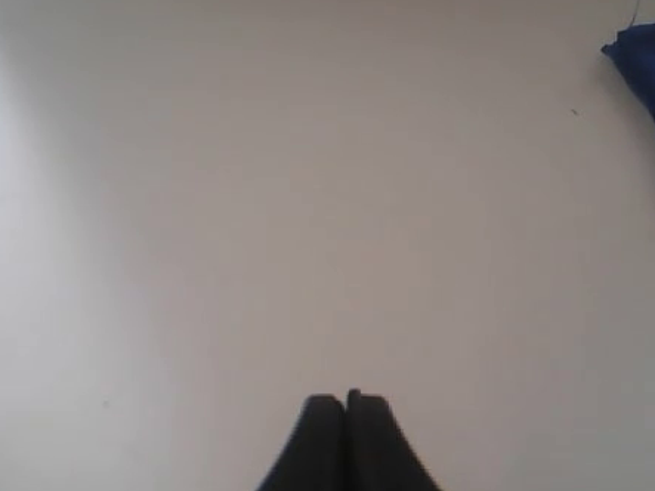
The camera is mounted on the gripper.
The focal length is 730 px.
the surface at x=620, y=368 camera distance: 10.0in
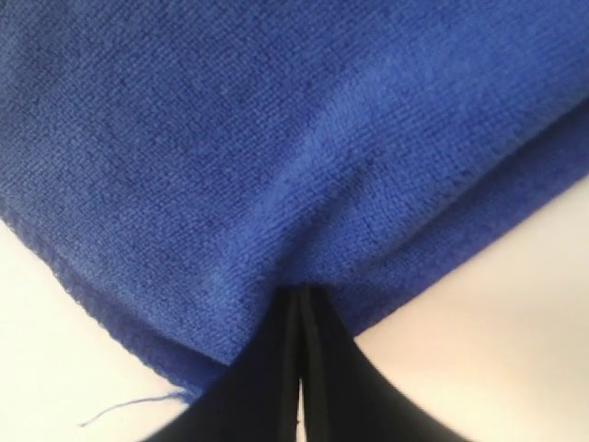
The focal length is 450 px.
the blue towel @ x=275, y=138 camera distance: 4.4in
